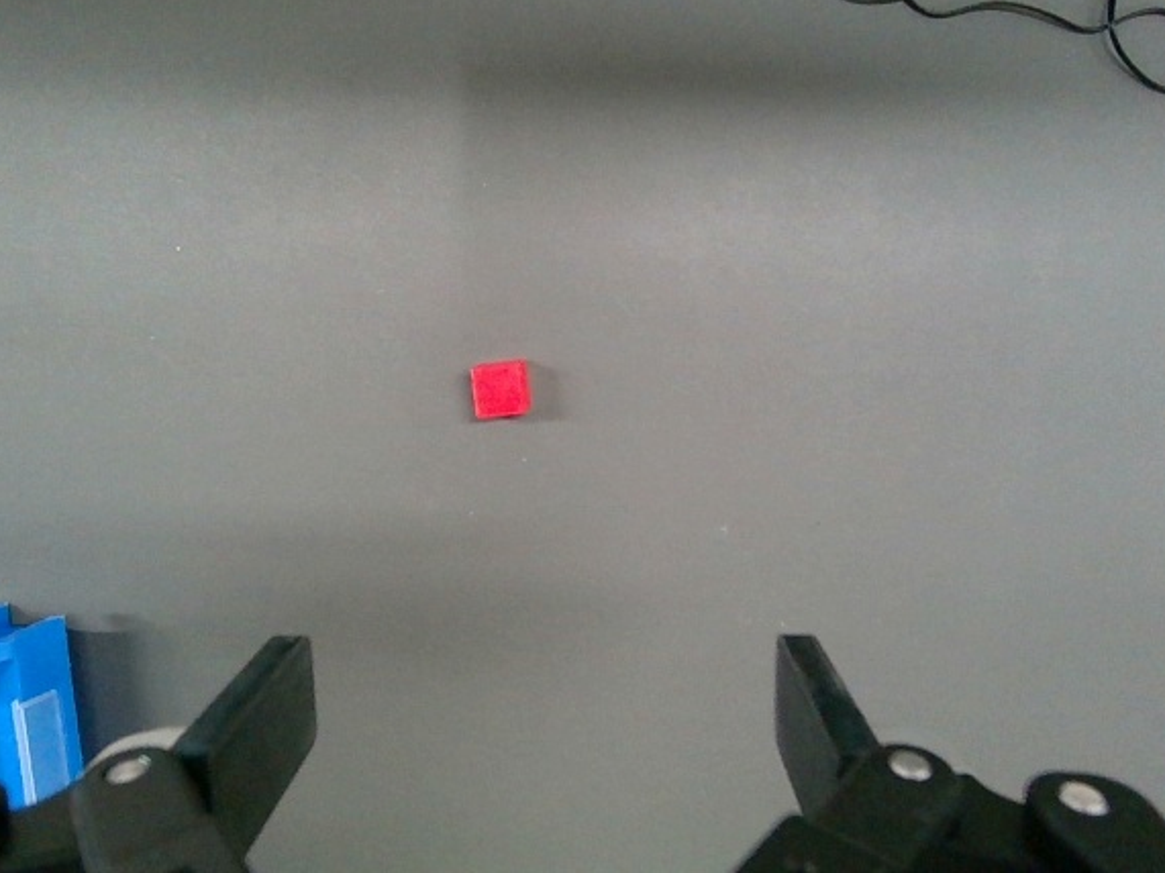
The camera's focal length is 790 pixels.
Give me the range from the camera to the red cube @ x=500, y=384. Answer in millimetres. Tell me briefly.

The red cube @ x=500, y=384 lies at roughly 582 mm from the camera.

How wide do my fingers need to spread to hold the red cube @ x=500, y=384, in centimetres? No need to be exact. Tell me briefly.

From the image, the width of the red cube @ x=500, y=384 is estimated at 4 cm.

